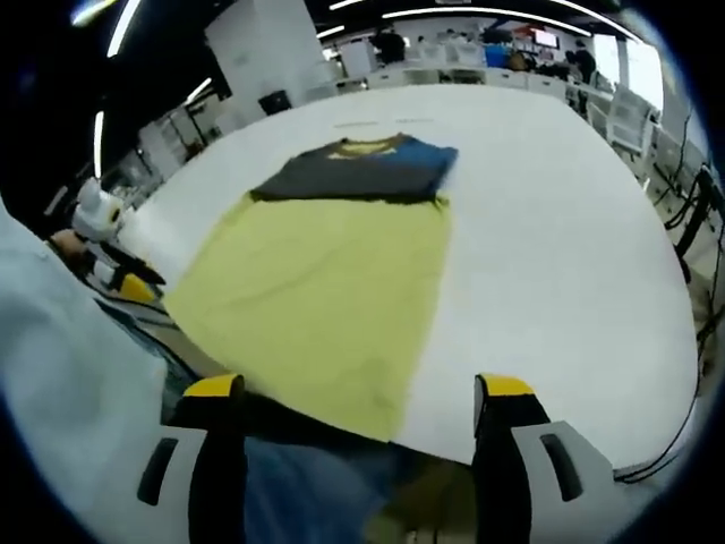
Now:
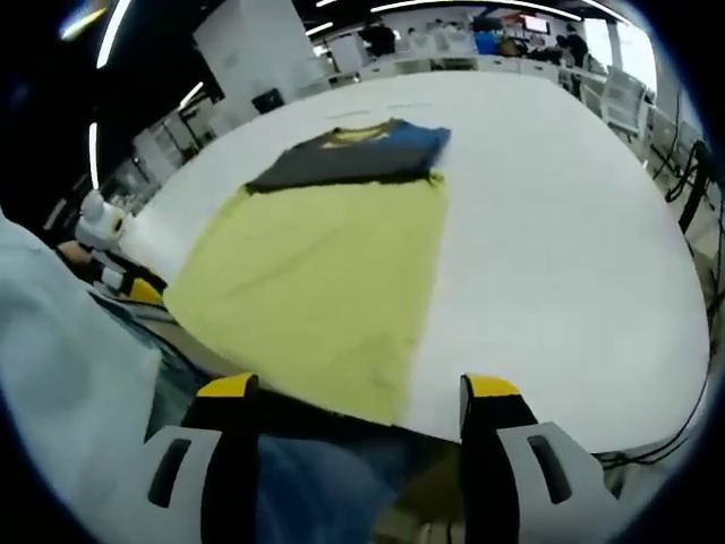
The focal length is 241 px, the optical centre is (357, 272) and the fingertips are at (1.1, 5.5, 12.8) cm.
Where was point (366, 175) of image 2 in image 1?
[372, 192]
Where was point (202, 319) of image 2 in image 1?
[205, 327]
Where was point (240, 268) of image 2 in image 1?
[245, 278]
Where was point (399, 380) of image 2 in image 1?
[398, 399]
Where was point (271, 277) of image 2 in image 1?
[276, 291]
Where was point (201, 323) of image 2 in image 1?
[204, 332]
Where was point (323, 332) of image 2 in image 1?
[327, 351]
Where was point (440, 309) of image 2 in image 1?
[440, 332]
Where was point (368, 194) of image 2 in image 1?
[374, 212]
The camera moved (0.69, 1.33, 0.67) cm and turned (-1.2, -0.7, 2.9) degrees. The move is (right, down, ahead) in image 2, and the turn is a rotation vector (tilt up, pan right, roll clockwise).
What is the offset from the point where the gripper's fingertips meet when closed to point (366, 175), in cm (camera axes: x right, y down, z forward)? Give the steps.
Same point in image 1: (372, 192)
Lens distortion: too large to triangulate
Depth ≈ 28.1 cm
Right of the camera ≈ 1.1 cm
Down from the camera ≈ -12.0 cm
Offset = (right, down, depth) − fingertips = (1.1, -12.0, 28.1) − (1.1, 5.5, 12.8) = (0.0, -17.5, 15.3) cm
Is that point where the fingertips would close? no
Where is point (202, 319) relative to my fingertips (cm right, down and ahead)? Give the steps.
Same point in image 1: (205, 327)
Lens distortion: large, but it mostly cancels out here
Corrected for the turn = (205, 327) rotated by (1.2, 0.7, -2.9) degrees = (213, 329)
Shift in x = 213 − 202 = 11 px
Pixels from centre = 213 − 357 = -144 px
Depth = (focal length × move right − pixels from centre × move ahead) / shift = (241 × 0.69 − (-144) × 0.67) / 11 = (166.29 − (-96.48)) / 11 = 262.77 / 11 = 23.9 cm
Right of the camera ≈ -18.5 cm
Down from the camera ≈ 5.5 cm
Offset = (right, down, depth) − fingertips = (-18.5, 5.5, 23.9) − (1.1, 5.5, 12.8) = (-19.6, 0.0, 11.1) cm
Is that point where the fingertips would close? no
